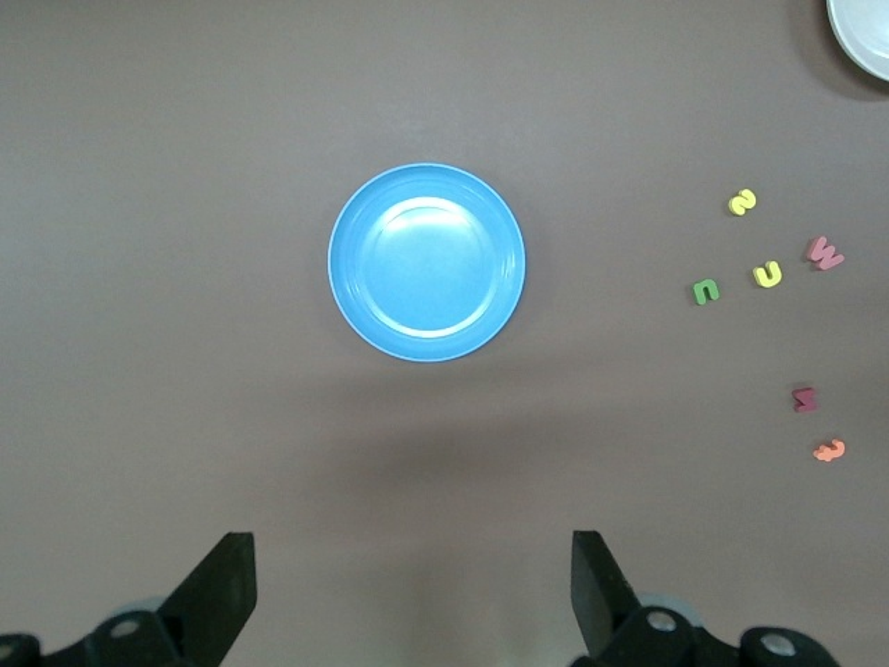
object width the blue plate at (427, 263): 0.197 m
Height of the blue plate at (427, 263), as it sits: 0.019 m
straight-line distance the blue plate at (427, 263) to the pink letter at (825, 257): 0.415 m
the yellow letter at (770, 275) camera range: 0.562 m
